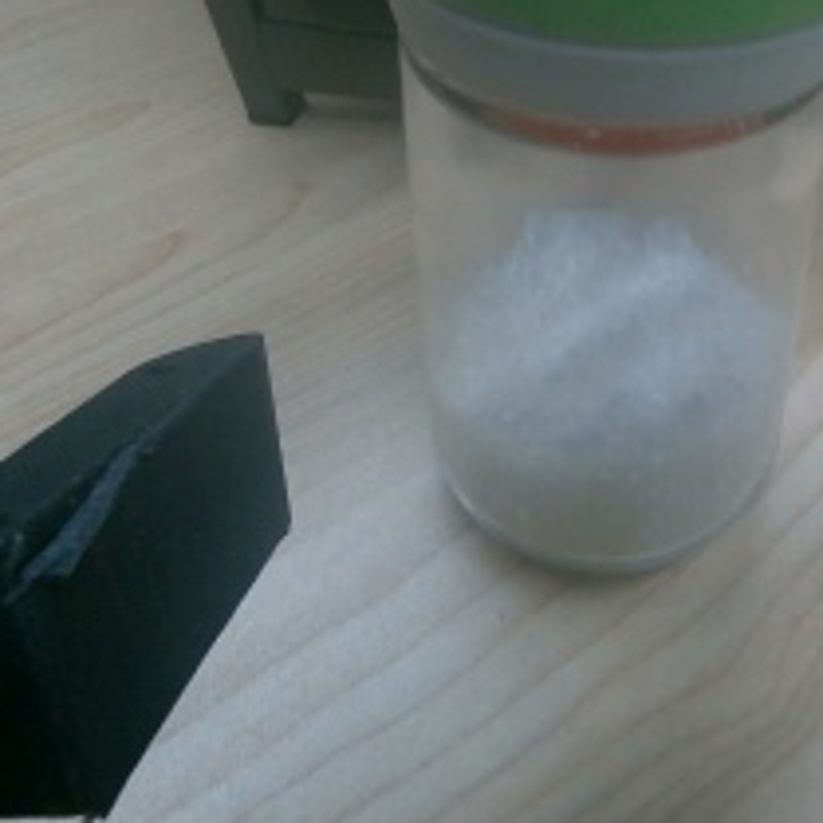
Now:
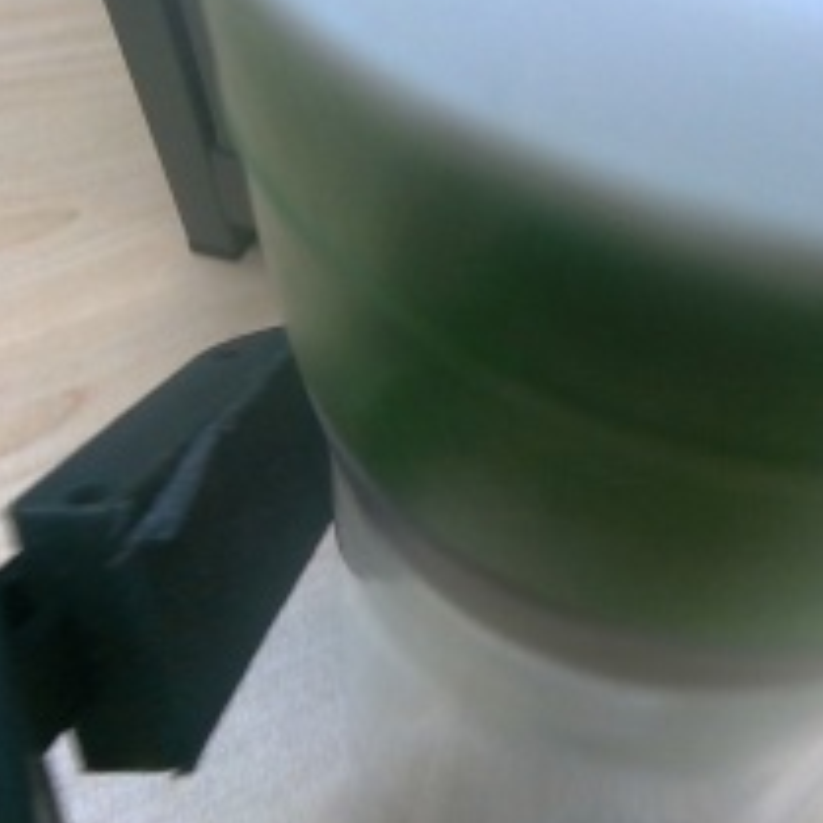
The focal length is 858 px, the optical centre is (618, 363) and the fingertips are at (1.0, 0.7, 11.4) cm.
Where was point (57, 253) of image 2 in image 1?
[141, 135]
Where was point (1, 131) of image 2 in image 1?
[75, 46]
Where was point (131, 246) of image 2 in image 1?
[200, 123]
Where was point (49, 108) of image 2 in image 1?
[110, 24]
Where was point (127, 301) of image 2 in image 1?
[206, 164]
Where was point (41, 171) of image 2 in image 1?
[113, 74]
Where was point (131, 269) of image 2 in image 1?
[204, 141]
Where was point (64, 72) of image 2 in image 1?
out of view
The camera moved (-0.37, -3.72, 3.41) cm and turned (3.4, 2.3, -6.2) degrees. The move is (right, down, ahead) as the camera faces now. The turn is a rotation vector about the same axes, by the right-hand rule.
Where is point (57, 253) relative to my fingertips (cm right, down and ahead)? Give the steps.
Match in image 1: (141, 135)
Lens distortion: small
With the camera's turn undone = (141, 135) rotated by (-3.4, -2.3, 6.2) degrees = (128, 132)
Shift in y = 132 - 253 = -121 px
Pixels from centre = 132 - 363 = -231 px
Depth = (focal length * move down - pixels from centre * move ahead) / shift = (858 * (-3.72) - (-231) * 3.41) / (-121) = (-3191.76 - (-787.71)) / (-121) = -2404.05 / (-121) = 19.9 cm
Right of the camera ~ -13.2 cm
Down from the camera ~ -2.5 cm
Offset = (right, down, depth) - fingertips = (-13.2, -2.5, 19.9) - (1.0, 0.7, 11.4) = (-14.2, -3.2, 8.5) cm
Between the fingers? no
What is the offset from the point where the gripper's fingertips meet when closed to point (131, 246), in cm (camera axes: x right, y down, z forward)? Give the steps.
Match in image 1: (200, 123)
Lens distortion: small
With the camera's turn undone = (200, 123) rotated by (-3.4, -2.3, 6.2) degrees = (190, 127)
Shift in y = 127 - 246 = -119 px
Pixels from centre = 127 - 363 = -236 px
Depth = (focal length * move down - pixels from centre * move ahead) / shift = (858 * (-3.72) - (-236) * 3.41) / (-119) = (-3191.76 - (-804.76)) / (-119) = -2387 / (-119) = 20.1 cm
Right of the camera ~ -11.6 cm
Down from the camera ~ -2.8 cm
Offset = (right, down, depth) - fingertips = (-11.6, -2.8, 20.1) - (1.0, 0.7, 11.4) = (-12.6, -3.5, 8.7) cm
Between the fingers? no
